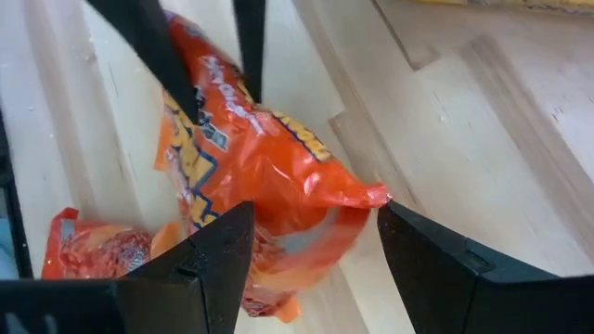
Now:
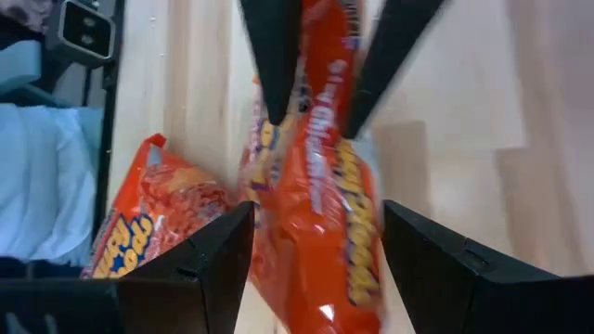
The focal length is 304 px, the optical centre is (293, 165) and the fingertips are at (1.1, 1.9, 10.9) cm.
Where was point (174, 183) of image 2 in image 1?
[91, 243]
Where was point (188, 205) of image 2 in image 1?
[109, 256]
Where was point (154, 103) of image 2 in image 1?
[56, 182]
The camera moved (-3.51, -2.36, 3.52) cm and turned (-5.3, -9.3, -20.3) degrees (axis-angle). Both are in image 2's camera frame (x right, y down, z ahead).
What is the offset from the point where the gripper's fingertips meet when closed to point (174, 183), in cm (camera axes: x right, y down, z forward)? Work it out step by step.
Match in image 1: (91, 243)
Lens distortion: small
With the camera's turn undone = (91, 243) rotated by (5.3, 9.3, 20.3) degrees = (148, 150)
Disparity in y = 150 - 183 = -33 px
Pixels from centre = 150 - 165 = -15 px
Depth = (focal length · move down - pixels from centre · move ahead) / disparity = (304 · (-2.36) - (-15) · 3.52) / (-33) = (-717.44 - (-52.8)) / (-33) = -664.64 / (-33) = 20.1 cm
Right of the camera = (x - centre x) · depth / focal length = (174 - 293) · 20.1 / 304 = -7.9 cm
Down from the camera = (y - centre y) · depth / focal length = (183 - 165) · 20.1 / 304 = 1.2 cm
From the fingertips = (right, down, depth) - fingertips = (-7.9, 1.2, 20.1) - (1.1, 1.9, 10.9) = (-9.0, -0.7, 9.2) cm
Would the fingertips close on that exact spot? no
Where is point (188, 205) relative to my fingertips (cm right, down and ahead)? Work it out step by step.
Match in image 1: (109, 256)
Lens distortion: small
With the camera's turn undone = (109, 256) rotated by (5.3, 9.3, 20.3) degrees = (159, 166)
Disparity in y = 166 - 205 = -39 px
Pixels from centre = 166 - 165 = 1 px
Depth = (focal length · move down - pixels from centre · move ahead) / disparity = (304 · (-2.36) - 1 · 3.52) / (-39) = (-717.44 - 3.52) / (-39) = -720.96 / (-39) = 18.5 cm
Right of the camera = (x - centre x) · depth / focal length = (188 - 293) · 18.5 / 304 = -6.4 cm
Down from the camera = (y - centre y) · depth / focal length = (205 - 165) · 18.5 / 304 = 2.4 cm
From the fingertips = (right, down, depth) - fingertips = (-6.4, 2.4, 18.5) - (1.1, 1.9, 10.9) = (-7.5, 0.5, 7.6) cm
Would the fingertips close on that exact spot? no
